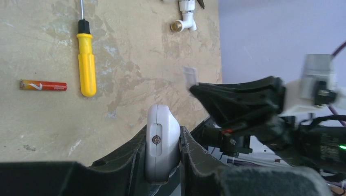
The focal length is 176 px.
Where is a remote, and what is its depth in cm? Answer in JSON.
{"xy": [162, 118], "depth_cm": 10.8}
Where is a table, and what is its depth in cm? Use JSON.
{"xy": [130, 61], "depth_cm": 31.1}
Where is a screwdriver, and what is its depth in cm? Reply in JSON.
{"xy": [86, 61], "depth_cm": 22.7}
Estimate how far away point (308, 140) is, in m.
0.237
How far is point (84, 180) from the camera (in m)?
0.040
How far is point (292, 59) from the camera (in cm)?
64.3
